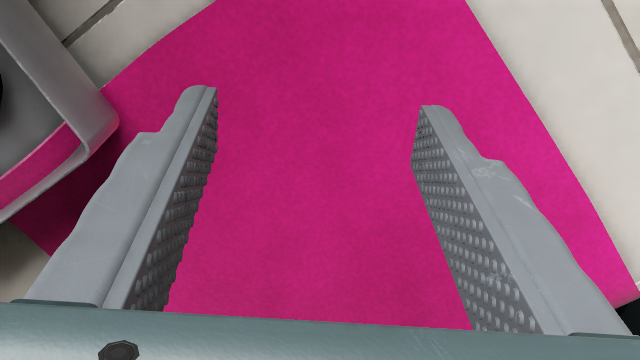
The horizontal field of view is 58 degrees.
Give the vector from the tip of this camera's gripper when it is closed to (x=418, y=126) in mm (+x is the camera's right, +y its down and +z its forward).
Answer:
(35, 0, -4)

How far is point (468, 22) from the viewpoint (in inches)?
11.37

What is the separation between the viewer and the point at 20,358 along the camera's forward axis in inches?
2.70

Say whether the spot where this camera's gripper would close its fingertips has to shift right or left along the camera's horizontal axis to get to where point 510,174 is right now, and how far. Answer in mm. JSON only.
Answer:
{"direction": "right", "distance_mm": 52}

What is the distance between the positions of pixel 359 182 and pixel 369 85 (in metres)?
0.056

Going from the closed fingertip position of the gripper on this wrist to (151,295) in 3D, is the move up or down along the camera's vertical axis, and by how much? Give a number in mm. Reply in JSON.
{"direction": "down", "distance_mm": 41}

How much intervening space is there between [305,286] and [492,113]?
0.503ft

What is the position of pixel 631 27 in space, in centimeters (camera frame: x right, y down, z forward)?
(15.3, -7.5, 28.6)

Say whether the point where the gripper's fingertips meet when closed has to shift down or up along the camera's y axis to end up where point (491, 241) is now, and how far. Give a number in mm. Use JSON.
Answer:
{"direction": "down", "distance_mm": 32}

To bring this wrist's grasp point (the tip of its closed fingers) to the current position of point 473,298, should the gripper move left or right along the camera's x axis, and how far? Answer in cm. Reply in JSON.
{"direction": "right", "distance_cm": 3.7}

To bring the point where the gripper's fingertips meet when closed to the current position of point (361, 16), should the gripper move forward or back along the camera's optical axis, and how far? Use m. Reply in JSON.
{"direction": "forward", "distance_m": 0.087}

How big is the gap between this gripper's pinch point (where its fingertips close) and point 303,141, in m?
0.118

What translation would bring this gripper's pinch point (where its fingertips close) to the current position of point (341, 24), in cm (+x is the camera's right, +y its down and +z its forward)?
(1.2, -6.1, 9.0)

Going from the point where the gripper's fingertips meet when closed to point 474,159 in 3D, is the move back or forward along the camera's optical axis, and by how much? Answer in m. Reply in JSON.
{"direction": "back", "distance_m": 0.045}

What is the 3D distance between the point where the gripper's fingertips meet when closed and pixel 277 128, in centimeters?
11.9

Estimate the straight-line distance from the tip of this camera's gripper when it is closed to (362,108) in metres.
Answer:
0.111

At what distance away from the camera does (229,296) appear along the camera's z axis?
0.373 m

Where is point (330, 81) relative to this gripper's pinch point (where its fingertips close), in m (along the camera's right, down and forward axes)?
(0.007, -0.034, 0.103)

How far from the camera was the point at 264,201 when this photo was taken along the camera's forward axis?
343 millimetres

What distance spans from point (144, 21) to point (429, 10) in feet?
0.494
